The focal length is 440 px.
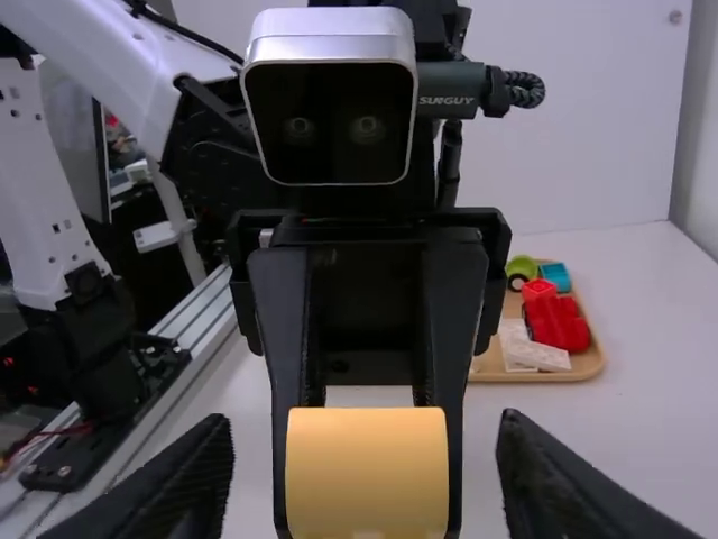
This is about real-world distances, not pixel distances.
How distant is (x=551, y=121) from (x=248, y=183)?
61.9 cm

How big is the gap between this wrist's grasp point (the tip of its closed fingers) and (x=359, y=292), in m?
0.07

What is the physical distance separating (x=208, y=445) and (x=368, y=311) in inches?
3.37

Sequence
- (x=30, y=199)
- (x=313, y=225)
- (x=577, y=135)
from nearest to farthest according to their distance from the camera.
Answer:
(x=313, y=225)
(x=30, y=199)
(x=577, y=135)

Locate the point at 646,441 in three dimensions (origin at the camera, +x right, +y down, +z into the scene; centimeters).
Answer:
(24.5, 14.3, 37.3)

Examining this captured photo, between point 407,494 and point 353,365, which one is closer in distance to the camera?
point 407,494

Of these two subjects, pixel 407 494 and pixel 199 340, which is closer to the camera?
pixel 407 494

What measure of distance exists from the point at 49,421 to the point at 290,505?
0.53 metres

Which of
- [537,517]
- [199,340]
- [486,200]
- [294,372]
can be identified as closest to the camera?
[537,517]

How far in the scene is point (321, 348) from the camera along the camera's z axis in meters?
0.17

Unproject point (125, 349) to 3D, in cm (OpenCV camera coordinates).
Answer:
(-24.5, 7.8, 45.6)

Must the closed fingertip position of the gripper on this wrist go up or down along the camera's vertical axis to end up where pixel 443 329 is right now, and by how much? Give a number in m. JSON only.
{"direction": "up", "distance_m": 0.020}

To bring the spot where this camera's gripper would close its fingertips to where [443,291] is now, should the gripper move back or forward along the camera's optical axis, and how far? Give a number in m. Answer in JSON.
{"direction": "forward", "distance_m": 0.034}

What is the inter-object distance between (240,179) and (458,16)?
126mm

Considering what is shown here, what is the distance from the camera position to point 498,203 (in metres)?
0.77

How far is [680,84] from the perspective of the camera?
63.8 centimetres

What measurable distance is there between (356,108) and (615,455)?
38.6cm

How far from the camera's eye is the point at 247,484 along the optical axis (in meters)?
0.41

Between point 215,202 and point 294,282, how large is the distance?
131mm

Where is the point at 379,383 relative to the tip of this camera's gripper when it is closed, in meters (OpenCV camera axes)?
(0.007, 0.009, 0.082)

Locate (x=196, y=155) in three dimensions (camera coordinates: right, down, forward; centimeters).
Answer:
(-8.6, -6.3, 23.2)

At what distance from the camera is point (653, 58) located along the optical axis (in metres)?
0.63

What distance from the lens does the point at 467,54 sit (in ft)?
2.20

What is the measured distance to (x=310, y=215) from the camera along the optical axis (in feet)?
0.53

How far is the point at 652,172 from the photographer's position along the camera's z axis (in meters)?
0.70

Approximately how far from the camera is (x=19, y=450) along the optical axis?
1.463 feet

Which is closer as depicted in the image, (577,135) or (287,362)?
(287,362)
